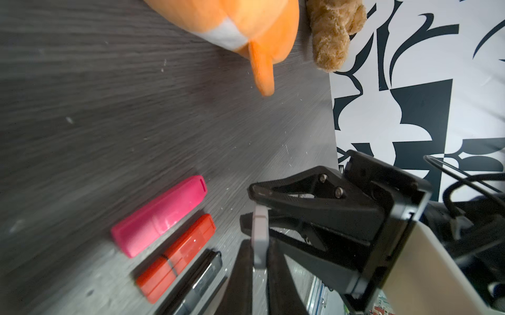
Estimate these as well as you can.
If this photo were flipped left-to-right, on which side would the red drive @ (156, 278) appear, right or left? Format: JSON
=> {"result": "right"}
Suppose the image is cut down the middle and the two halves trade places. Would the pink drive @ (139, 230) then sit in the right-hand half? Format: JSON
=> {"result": "yes"}
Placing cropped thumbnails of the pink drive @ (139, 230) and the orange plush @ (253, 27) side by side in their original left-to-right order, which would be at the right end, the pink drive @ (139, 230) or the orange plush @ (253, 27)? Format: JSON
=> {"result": "the orange plush"}
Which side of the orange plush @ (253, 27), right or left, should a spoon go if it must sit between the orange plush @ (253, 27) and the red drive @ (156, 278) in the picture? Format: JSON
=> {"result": "left"}
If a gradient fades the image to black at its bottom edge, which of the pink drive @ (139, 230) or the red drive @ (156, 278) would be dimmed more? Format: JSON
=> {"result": "the red drive"}
